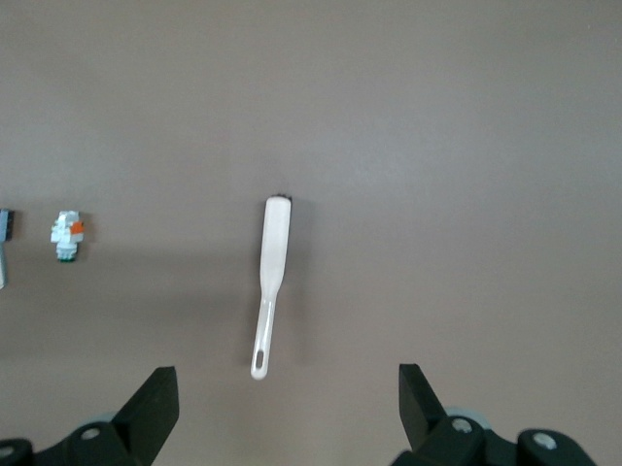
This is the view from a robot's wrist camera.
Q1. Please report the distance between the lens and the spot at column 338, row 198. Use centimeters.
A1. roughly 61.9 cm

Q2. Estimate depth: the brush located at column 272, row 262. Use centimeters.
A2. roughly 58.4 cm

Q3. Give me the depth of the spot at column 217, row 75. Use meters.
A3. roughly 0.599 m

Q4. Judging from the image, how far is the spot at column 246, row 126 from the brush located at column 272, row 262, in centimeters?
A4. roughly 22.4 cm

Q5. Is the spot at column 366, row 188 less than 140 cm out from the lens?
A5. yes

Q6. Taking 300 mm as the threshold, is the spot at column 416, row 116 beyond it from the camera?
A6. yes

